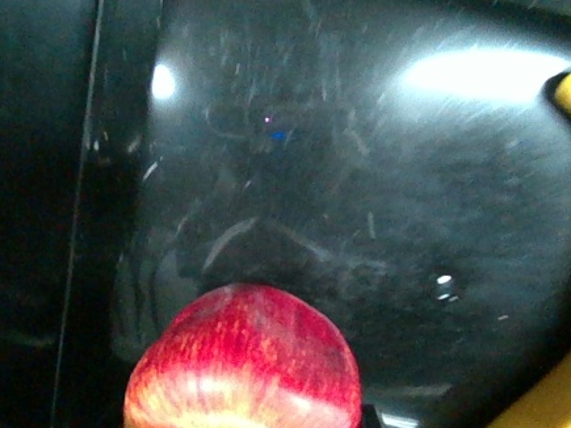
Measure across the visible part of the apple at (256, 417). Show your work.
Real size ≈ 6.3 cm
Endpoints: (124, 417), (360, 417)
Apparent size = 360 - 124 = 236 px
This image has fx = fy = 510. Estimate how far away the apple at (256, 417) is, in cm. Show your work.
Depth = focal length × real size / apparent size = 510 × 6.3 / 236 = 13.6 cm
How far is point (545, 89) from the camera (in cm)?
18.3
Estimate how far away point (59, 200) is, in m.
0.184
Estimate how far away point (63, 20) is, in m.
0.160
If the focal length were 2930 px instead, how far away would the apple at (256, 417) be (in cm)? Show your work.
Depth = focal length × real size / apparent size = 2930 × 6.3 / 236 = 78.2 cm
